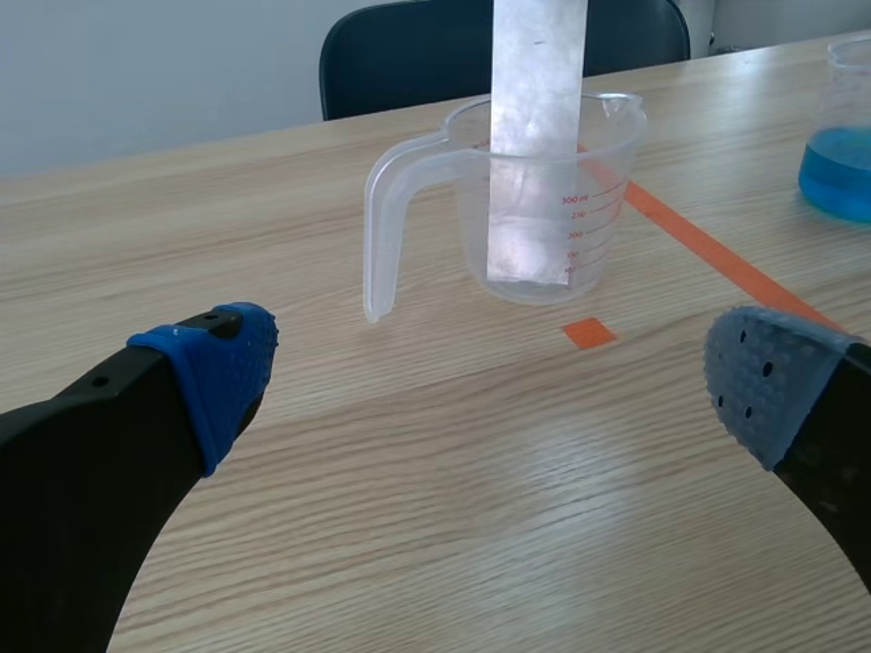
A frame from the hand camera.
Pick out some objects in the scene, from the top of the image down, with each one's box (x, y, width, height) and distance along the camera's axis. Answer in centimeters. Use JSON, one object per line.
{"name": "dark chair", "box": [320, 0, 370, 120], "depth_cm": 59.8}
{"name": "beaker with blue liquid", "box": [799, 37, 72, 185], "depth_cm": 31.6}
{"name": "clear plastic measuring cup", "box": [363, 94, 283, 228], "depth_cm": 24.9}

